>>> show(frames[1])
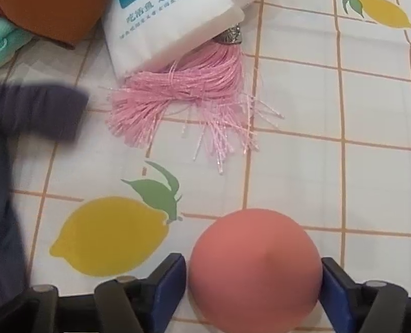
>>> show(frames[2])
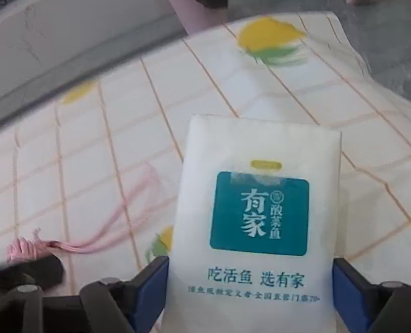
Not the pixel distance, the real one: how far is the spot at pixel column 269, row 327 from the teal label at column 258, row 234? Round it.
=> 3 cm
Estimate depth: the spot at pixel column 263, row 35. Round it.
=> 36 cm
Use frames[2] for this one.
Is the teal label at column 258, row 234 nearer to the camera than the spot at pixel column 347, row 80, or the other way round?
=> the teal label at column 258, row 234
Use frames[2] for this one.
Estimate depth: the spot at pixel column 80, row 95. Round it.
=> 36 cm
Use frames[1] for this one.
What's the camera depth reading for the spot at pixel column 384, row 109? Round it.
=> 20 cm
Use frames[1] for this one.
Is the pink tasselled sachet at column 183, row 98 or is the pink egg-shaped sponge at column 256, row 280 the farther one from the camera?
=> the pink tasselled sachet
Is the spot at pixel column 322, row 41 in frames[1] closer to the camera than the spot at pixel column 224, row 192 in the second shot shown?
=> nope
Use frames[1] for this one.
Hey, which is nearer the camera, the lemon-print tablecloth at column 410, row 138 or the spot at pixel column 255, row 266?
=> the spot at pixel column 255, row 266
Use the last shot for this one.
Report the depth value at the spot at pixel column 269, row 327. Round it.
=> 13 cm
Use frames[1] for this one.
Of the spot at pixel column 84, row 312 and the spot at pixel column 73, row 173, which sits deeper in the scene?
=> the spot at pixel column 73, row 173
